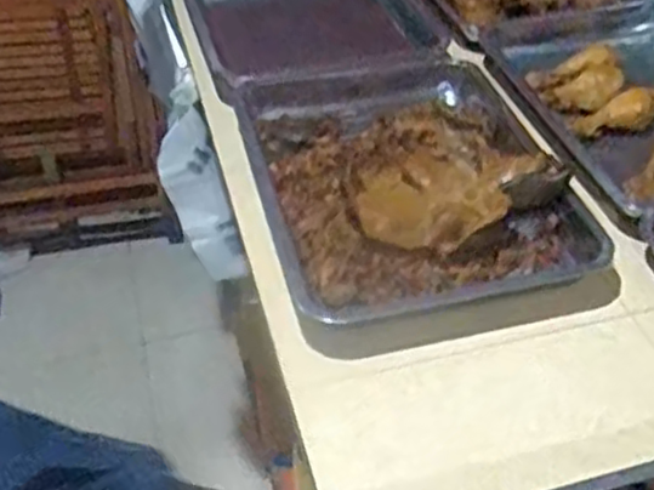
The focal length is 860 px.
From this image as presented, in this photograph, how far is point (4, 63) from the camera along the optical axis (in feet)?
6.529

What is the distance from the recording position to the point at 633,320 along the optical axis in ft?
2.383

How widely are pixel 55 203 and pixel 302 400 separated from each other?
164.7cm

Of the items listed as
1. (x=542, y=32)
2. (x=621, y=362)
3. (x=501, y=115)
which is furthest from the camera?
(x=542, y=32)

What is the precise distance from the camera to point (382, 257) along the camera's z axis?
0.769 metres

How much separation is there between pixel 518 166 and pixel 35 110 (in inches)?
59.55

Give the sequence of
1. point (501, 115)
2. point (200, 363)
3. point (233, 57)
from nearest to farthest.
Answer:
point (501, 115) < point (233, 57) < point (200, 363)

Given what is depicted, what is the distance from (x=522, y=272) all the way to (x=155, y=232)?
1581 millimetres

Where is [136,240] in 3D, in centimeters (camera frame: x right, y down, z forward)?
(-48.7, -1.1, 221.5)

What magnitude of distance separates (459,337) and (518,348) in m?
0.049

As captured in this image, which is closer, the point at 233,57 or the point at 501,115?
the point at 501,115

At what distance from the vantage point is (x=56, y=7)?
1930 millimetres

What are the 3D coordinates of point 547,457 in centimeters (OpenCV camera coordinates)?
(16.4, 15.8, 63.2)

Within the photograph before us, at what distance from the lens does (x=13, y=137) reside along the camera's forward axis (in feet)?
6.761

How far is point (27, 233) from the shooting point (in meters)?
2.196

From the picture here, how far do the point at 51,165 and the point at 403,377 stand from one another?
5.361ft

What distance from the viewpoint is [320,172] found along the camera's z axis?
88.2 centimetres

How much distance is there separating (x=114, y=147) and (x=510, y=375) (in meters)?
1.606

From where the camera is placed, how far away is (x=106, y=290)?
86.16 inches

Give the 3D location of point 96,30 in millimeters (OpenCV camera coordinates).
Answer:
(-514, -478, 1937)

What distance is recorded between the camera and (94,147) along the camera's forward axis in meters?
2.101

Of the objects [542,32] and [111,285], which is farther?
[111,285]

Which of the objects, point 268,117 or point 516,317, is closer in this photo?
point 516,317
